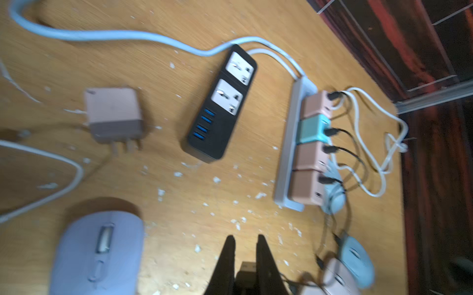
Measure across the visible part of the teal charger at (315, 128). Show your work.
Physical size ≈ 4.2 cm
Opposite edges: (298, 129), (327, 128)
Size in the image = √((327 − 298)² + (129 − 128)²) = 29 px
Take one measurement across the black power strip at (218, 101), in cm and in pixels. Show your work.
Physical size ≈ 4.6 cm
Opposite edges: (207, 96), (239, 112)
Size in the image = √((239 − 207)² + (112 − 96)²) = 36 px
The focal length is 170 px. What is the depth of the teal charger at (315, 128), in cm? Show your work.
Distance from the camera = focal length × physical size / size in the image = 170 × 4.2 / 29 = 24.6 cm
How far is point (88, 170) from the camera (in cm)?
15.8
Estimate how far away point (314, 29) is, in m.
0.41
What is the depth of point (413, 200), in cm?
55.3
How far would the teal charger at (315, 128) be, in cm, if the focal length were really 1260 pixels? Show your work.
Distance from the camera = focal length × physical size / size in the image = 1260 × 4.2 / 29 = 182.5 cm
